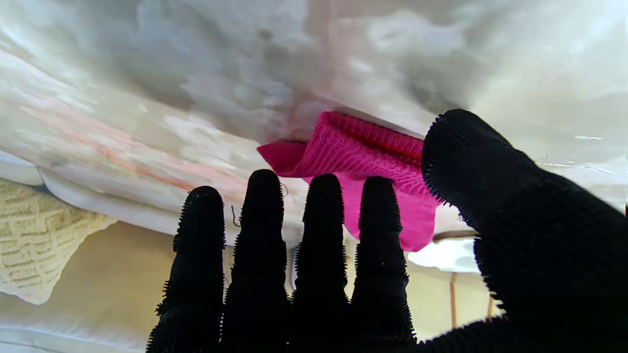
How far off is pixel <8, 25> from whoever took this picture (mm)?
Its depth is about 102 millimetres.
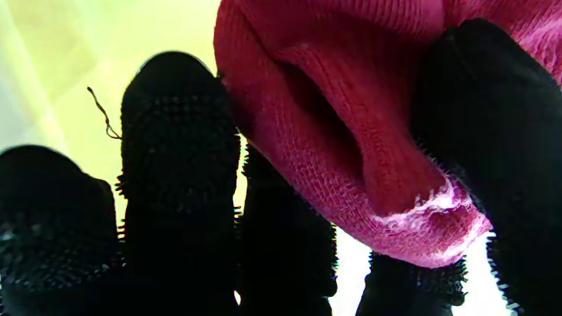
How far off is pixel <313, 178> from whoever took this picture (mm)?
Its depth is about 94 millimetres.
